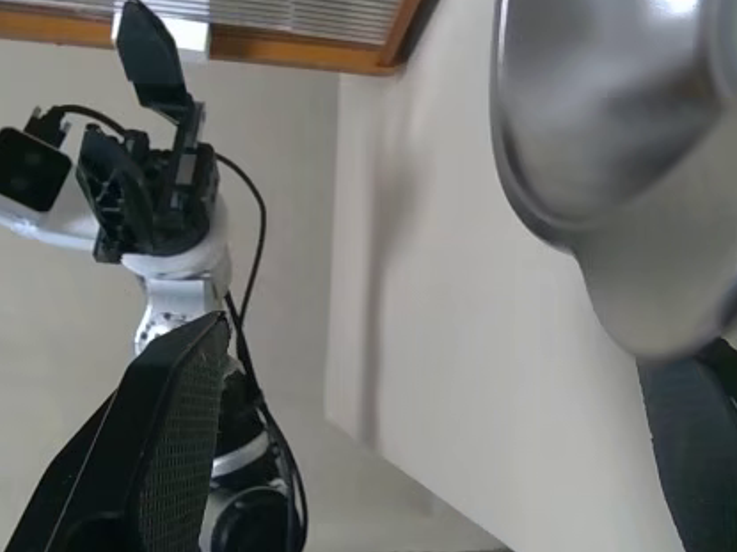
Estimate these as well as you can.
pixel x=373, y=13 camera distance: 447 millimeters
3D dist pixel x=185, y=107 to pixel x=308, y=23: 130 millimeters
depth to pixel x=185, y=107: 375 millimeters
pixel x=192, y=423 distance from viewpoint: 90 millimeters
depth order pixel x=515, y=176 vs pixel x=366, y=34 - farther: pixel x=366, y=34
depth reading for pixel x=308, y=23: 463 millimeters
